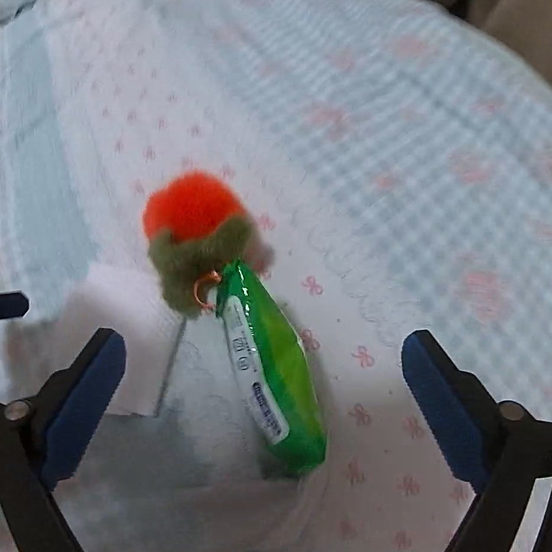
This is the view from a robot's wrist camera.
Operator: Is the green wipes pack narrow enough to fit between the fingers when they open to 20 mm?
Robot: no
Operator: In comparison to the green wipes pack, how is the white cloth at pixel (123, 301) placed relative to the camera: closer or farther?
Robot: farther
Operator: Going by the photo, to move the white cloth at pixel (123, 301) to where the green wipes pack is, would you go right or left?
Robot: right
